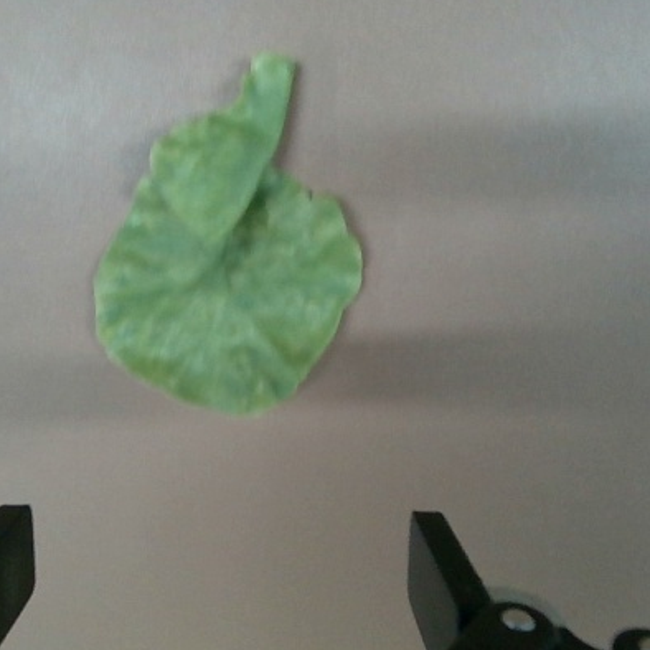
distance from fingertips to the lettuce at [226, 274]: 12.9 cm
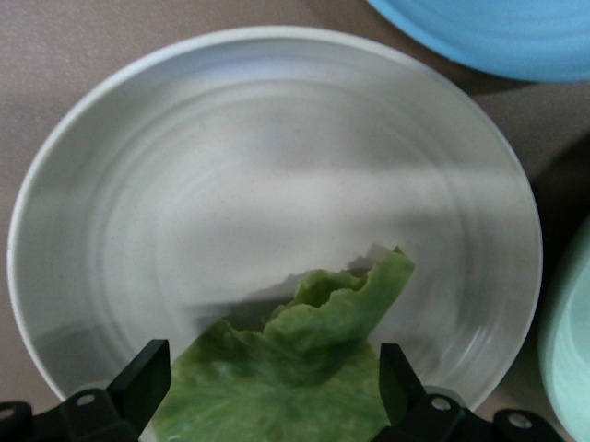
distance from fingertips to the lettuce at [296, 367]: 1.7 cm
